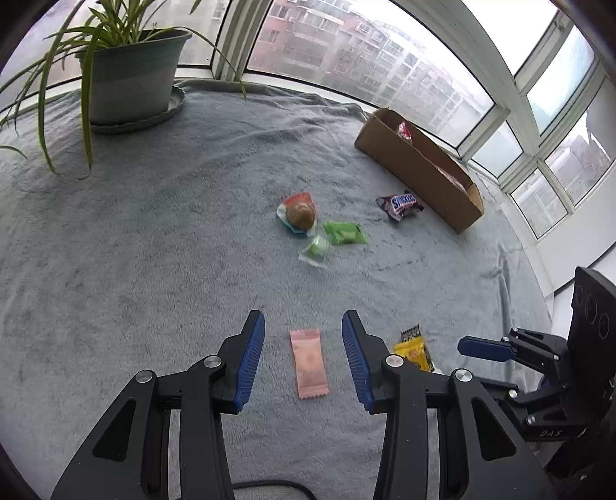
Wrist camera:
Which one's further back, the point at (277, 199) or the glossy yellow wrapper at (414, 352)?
The point at (277, 199) is further.
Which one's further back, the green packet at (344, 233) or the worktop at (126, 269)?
The green packet is further.
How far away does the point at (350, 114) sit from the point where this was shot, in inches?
That's 17.3 inches.
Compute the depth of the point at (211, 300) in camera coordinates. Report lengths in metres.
Roughly 0.150 metres from the viewpoint.
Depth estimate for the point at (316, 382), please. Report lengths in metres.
Depth: 0.144 metres.
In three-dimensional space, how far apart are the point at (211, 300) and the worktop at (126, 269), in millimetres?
Just about 68 millimetres.
